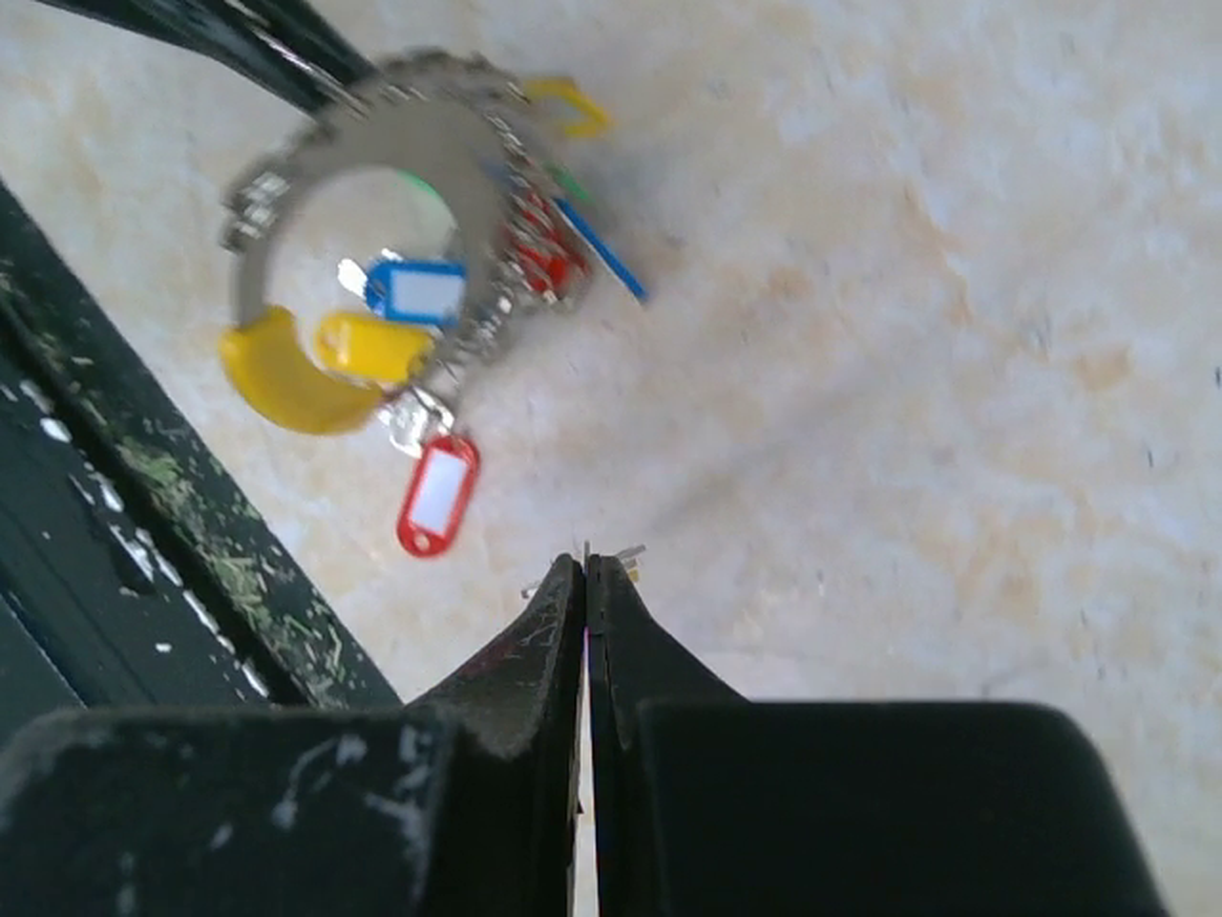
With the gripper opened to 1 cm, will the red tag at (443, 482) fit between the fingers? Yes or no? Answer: No
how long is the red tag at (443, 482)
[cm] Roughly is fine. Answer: I'd guess 5 cm.
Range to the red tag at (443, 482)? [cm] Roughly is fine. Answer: Estimated at 28 cm.
